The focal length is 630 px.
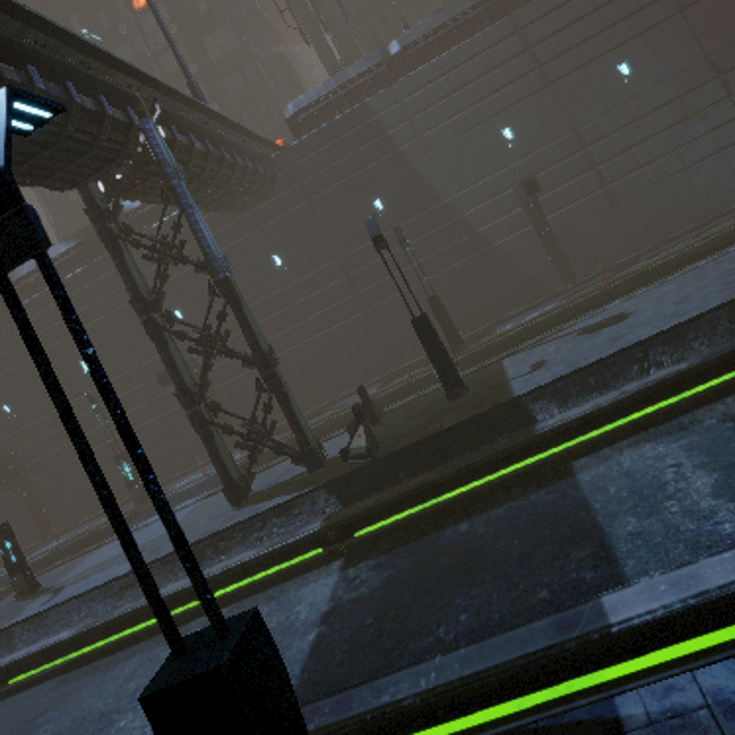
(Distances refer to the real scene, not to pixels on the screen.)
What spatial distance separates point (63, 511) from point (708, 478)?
33495mm

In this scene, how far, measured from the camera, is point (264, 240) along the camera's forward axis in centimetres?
3013

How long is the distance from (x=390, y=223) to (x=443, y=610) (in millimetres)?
21723

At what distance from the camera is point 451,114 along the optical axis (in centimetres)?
2774

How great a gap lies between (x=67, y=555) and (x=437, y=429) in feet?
57.7

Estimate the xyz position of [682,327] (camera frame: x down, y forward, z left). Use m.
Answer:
(-1.00, 14.36, -6.86)

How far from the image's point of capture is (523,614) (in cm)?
922

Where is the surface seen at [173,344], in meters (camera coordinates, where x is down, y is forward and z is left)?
(-0.75, 18.45, 5.80)

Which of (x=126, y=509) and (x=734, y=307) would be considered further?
(x=126, y=509)

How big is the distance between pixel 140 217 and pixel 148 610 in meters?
22.0

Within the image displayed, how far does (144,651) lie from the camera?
14808 millimetres

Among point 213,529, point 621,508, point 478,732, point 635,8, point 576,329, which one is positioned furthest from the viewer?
point 635,8

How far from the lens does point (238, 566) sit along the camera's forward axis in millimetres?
14870

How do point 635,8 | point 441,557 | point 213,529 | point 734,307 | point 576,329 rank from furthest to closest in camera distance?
point 635,8
point 576,329
point 213,529
point 734,307
point 441,557

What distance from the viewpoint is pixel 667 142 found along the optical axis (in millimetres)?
26753

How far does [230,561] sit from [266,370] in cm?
493

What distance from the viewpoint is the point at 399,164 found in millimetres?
28500

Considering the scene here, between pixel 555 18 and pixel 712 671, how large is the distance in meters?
28.0

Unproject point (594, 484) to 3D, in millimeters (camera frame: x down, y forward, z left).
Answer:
(1931, 11785, -3922)

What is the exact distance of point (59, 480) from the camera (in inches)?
1351

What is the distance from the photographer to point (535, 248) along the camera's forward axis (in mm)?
28607

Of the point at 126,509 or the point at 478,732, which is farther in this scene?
the point at 126,509

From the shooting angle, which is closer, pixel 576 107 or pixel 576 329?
pixel 576 329
